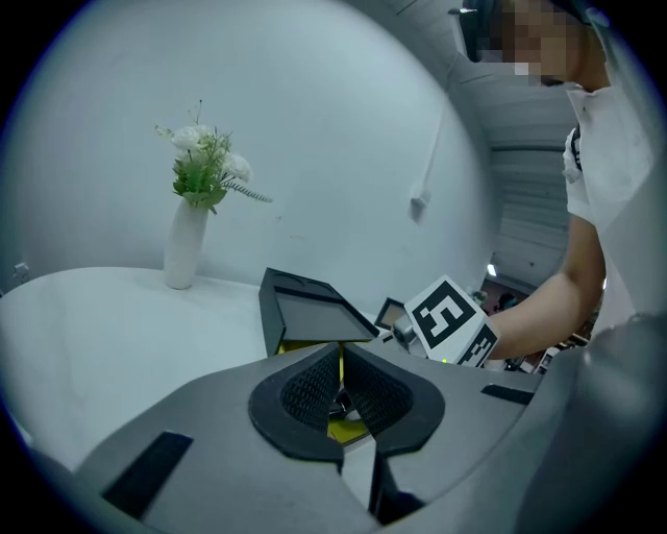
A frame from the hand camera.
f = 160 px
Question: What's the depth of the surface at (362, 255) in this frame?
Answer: 62.1 centimetres

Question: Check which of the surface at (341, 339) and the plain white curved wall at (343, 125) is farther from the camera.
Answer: the plain white curved wall at (343, 125)

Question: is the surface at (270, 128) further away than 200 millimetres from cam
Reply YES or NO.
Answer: YES

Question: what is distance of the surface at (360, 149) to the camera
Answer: 48.6 centimetres

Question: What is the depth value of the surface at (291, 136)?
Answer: 38.1 centimetres

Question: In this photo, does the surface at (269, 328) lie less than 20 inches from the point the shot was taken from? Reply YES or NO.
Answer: YES

